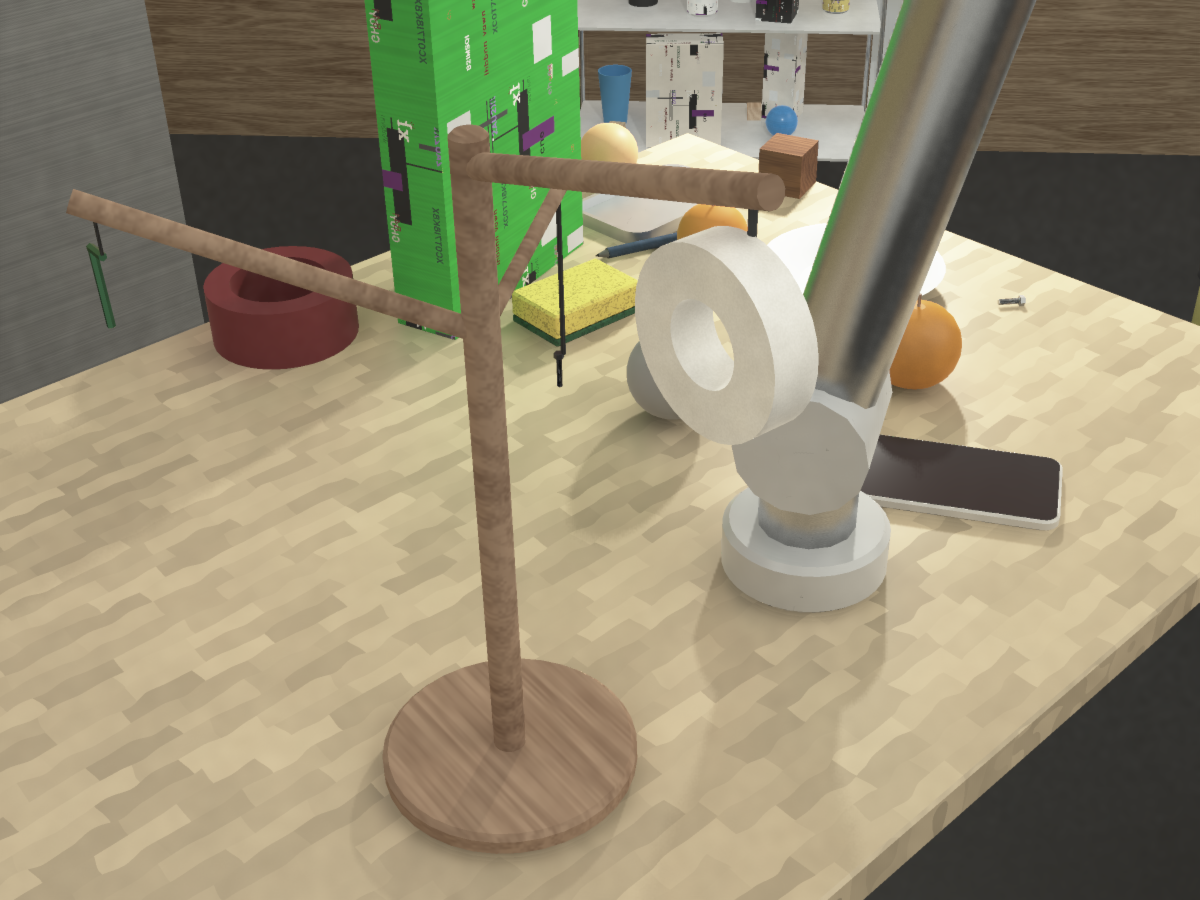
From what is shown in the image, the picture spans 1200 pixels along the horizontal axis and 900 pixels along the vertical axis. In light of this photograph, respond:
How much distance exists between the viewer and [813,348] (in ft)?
1.577

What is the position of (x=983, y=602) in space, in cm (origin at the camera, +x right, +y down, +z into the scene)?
(23.3, 9.3, 91.8)

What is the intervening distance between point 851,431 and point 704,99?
7.710 feet

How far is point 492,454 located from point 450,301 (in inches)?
19.62

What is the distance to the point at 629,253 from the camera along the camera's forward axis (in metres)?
1.311

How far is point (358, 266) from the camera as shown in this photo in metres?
1.303

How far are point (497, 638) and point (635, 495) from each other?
277 mm

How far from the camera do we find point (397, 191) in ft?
3.760

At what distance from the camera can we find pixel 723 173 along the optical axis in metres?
0.486

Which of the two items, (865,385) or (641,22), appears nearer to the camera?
(865,385)

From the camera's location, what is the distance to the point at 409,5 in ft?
3.454

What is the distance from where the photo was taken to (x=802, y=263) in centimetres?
128.0

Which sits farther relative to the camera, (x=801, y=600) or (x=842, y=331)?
(x=801, y=600)

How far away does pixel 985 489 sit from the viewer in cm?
100.1

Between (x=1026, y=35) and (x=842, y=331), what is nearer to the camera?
(x=842, y=331)

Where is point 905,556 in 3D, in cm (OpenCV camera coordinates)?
(19.3, 6.7, 95.7)

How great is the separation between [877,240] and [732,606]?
25.2cm
